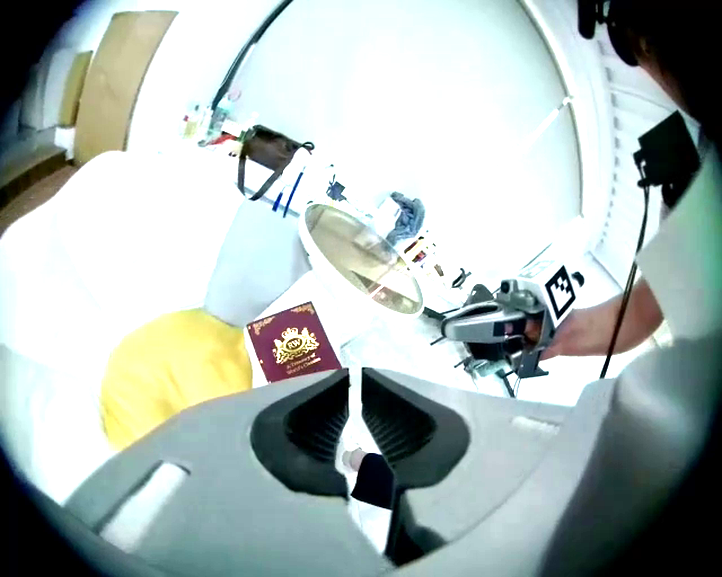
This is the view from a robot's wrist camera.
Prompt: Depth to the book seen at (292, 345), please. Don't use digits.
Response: Three hundred forty-four millimetres.

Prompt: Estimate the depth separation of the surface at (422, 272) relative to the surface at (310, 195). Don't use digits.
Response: Four hundred ninety-three millimetres.

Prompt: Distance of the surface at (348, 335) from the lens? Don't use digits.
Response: Six hundred ninety-six millimetres.

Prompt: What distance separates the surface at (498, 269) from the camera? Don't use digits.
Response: One thousand seven hundred seventy-five millimetres.

